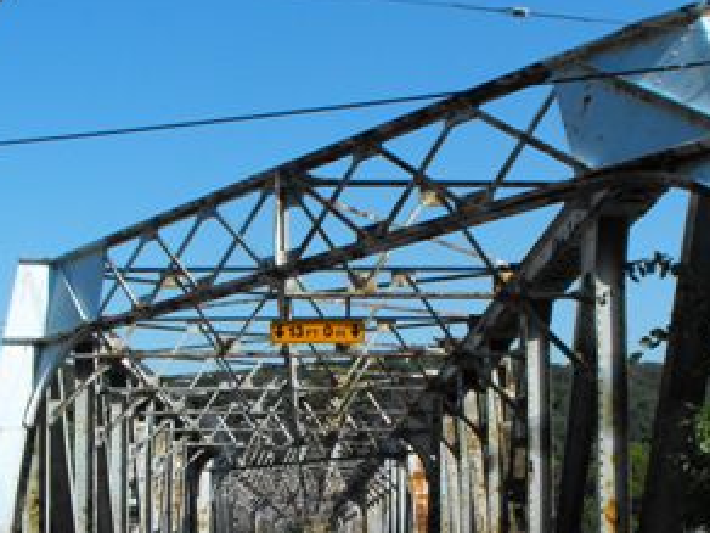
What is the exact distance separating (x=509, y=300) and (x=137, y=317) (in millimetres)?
5659

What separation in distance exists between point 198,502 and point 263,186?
51503mm

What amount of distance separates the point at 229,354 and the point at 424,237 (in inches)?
561

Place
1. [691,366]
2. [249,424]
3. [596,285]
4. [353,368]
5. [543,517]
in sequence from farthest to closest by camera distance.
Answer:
[249,424] > [353,368] > [543,517] > [596,285] > [691,366]

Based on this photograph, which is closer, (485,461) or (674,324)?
(674,324)

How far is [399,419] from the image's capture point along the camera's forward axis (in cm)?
4867

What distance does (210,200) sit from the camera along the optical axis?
19.7 metres

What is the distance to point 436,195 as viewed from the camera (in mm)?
16316

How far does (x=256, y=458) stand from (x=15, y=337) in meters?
48.8

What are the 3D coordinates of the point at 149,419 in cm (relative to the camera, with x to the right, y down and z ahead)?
(-610, 455, 4397)

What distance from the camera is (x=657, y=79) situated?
40.4 feet

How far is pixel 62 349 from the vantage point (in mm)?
23478

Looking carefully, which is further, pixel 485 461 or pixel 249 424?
pixel 249 424

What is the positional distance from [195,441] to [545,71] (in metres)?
41.4

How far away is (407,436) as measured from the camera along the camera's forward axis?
4949 centimetres

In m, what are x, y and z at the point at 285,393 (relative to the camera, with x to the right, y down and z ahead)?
(-1.98, 3.62, 42.32)

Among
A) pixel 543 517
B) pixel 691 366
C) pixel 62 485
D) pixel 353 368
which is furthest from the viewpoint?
pixel 353 368

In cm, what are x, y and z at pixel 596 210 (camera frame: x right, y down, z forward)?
(284, -65, 1740)

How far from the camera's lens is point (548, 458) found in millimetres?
21604

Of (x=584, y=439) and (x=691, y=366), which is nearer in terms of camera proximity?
(x=691, y=366)

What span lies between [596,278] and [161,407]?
30554 millimetres

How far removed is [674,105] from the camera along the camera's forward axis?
39.2 ft

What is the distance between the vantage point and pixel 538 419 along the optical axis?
2216 centimetres
